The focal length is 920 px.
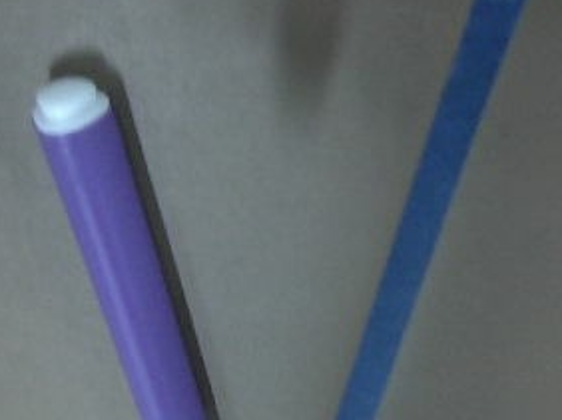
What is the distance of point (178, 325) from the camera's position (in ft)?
0.75

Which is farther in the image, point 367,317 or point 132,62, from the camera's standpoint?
point 367,317

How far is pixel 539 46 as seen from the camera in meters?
0.18

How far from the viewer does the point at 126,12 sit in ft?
0.61

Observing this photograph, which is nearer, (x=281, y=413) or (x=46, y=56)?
(x=46, y=56)

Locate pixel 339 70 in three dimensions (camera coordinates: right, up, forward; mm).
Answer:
(12, 29, 190)

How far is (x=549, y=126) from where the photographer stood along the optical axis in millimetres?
194

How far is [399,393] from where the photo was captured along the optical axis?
239 mm

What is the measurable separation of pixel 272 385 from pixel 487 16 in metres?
0.11

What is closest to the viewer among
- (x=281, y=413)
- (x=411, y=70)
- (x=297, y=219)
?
(x=411, y=70)

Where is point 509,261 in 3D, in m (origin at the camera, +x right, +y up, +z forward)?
(0.054, -0.012, 0.215)

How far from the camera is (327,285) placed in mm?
220

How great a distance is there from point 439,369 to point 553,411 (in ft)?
0.11

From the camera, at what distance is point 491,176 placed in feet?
0.66

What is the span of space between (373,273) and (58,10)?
9.1cm

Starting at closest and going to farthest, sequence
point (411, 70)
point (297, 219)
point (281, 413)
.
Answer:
point (411, 70) < point (297, 219) < point (281, 413)

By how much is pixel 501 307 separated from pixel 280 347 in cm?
5.6

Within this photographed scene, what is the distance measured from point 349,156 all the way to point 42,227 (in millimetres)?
71

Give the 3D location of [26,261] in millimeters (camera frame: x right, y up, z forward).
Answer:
(-58, -12, 220)

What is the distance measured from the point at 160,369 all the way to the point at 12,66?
77mm

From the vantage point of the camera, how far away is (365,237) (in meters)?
0.21

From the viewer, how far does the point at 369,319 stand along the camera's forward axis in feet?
0.74

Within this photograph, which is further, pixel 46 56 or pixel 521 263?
pixel 521 263
